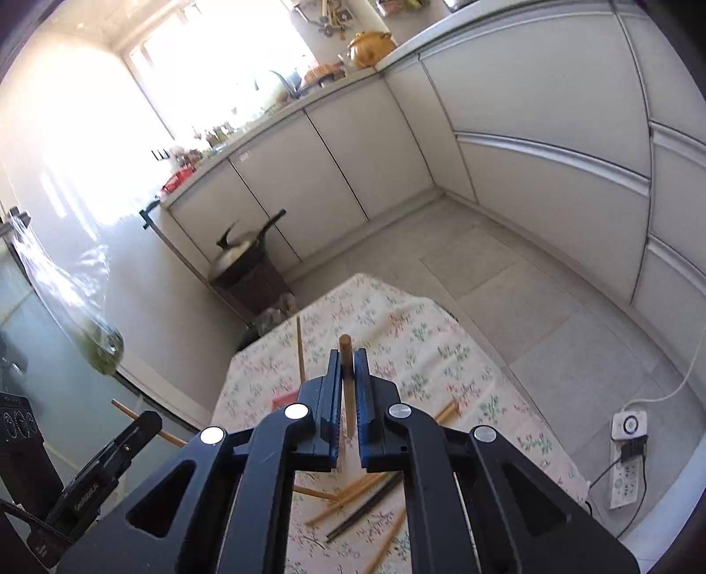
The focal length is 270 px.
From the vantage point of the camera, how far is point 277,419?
0.076 metres

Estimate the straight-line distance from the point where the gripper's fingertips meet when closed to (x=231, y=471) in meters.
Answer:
0.078

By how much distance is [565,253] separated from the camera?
592 mm

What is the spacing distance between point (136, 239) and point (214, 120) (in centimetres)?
110.0

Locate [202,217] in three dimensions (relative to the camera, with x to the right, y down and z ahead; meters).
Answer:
(-0.706, -0.359, 1.146)

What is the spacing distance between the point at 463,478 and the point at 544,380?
2.058ft

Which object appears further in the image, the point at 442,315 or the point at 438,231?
the point at 438,231

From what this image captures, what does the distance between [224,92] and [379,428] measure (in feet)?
6.542

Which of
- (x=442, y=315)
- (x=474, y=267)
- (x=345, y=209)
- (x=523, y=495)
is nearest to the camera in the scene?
(x=523, y=495)

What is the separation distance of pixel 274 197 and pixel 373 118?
59.0cm

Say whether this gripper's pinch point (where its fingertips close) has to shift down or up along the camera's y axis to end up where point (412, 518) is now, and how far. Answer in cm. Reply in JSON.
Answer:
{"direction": "down", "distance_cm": 1.8}

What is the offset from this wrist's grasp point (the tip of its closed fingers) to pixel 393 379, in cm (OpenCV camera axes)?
(7.3, 10.8, 29.9)

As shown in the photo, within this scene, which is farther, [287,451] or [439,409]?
[439,409]

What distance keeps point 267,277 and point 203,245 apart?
42.2cm

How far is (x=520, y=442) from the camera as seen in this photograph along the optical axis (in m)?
0.252

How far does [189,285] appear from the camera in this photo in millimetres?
1029

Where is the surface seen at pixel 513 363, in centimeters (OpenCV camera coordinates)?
(41.5, 17.9, 57.7)

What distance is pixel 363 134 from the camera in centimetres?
109.7

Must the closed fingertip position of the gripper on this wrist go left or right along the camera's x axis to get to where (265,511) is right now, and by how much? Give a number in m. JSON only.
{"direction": "left", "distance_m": 0.018}

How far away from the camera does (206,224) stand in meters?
1.169

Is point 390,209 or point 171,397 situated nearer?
point 171,397

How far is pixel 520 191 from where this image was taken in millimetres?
655

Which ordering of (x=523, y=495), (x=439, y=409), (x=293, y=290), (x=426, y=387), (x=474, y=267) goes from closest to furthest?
1. (x=523, y=495)
2. (x=439, y=409)
3. (x=426, y=387)
4. (x=474, y=267)
5. (x=293, y=290)

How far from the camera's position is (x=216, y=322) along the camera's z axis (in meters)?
1.093

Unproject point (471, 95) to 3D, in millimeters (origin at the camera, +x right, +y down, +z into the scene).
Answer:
(351, -563, 569)

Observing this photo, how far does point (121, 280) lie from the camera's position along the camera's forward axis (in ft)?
2.131

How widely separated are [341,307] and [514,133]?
0.642 m
